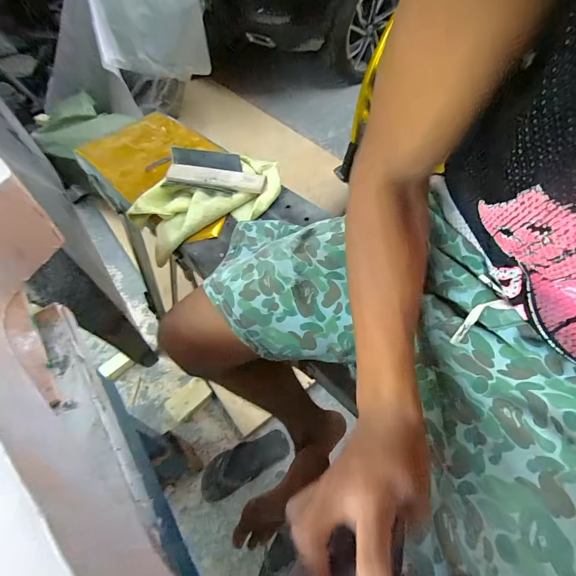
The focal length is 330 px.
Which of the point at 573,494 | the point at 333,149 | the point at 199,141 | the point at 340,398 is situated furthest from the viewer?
the point at 333,149

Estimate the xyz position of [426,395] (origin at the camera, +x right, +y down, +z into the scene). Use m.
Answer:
(0.156, 0.122, 0.376)

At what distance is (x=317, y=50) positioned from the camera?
7.196 feet

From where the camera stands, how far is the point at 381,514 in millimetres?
217

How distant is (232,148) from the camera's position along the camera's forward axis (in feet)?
7.23

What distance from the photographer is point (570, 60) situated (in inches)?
6.17

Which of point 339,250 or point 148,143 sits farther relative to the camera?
point 148,143

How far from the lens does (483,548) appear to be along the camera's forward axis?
0.936 ft

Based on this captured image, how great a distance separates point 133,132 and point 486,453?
92.6cm

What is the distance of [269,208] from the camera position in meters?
0.65

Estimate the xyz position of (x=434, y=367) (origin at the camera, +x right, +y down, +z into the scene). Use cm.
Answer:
(16.2, 8.8, 36.7)

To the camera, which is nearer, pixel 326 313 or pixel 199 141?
pixel 326 313

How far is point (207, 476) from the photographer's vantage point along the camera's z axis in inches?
38.68

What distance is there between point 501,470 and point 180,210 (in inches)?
23.76

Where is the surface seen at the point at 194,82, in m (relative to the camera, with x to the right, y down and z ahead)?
(-0.599, -1.309, 2.122)

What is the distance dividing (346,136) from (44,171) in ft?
5.33

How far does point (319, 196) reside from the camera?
1.78 meters

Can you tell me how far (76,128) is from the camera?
1780mm

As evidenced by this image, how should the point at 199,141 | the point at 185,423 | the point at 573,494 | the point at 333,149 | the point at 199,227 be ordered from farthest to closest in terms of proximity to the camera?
the point at 333,149
the point at 185,423
the point at 199,141
the point at 199,227
the point at 573,494

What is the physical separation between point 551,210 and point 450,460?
0.837 feet

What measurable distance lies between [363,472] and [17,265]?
53.6cm

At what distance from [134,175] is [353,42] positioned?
2.15 meters

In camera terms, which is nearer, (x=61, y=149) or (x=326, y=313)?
(x=326, y=313)
